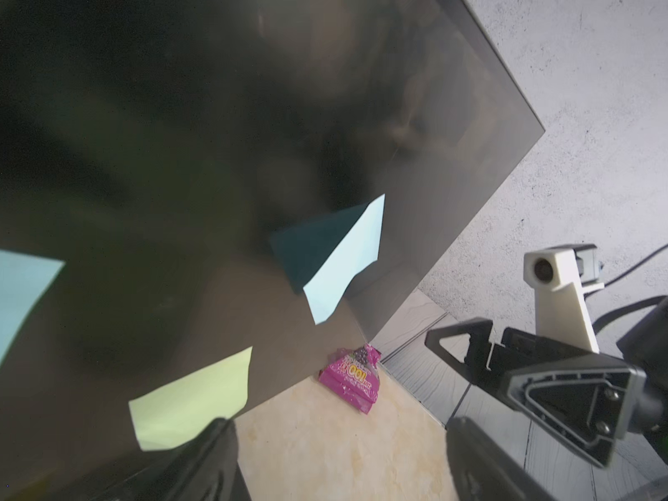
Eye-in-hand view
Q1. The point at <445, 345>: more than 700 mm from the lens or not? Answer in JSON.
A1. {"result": false}

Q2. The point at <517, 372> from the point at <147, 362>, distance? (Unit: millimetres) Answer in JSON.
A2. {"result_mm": 222}

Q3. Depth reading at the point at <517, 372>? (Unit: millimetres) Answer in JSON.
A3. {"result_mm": 186}

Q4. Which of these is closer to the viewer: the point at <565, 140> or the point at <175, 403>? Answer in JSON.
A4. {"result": "point at <175, 403>"}

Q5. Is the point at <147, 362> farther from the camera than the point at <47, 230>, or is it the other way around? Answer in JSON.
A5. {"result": "point at <147, 362>"}

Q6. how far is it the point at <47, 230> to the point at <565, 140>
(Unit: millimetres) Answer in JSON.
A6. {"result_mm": 701}

